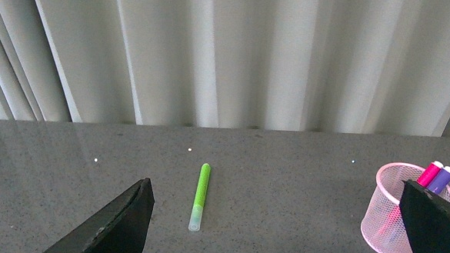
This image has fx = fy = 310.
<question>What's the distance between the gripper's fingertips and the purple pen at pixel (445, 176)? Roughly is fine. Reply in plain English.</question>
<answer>Distance from the fingertips to the purple pen at pixel (445, 176): 30 centimetres.</answer>
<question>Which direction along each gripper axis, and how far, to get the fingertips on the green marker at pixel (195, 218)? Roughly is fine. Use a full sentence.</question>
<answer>My fingers reach the green marker at pixel (195, 218) once I move 8 centimetres left, 26 centimetres down and 23 centimetres forward.</answer>
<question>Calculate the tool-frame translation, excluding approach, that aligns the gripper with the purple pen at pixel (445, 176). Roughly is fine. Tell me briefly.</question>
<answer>Go 20 centimetres right and 14 centimetres down.</answer>
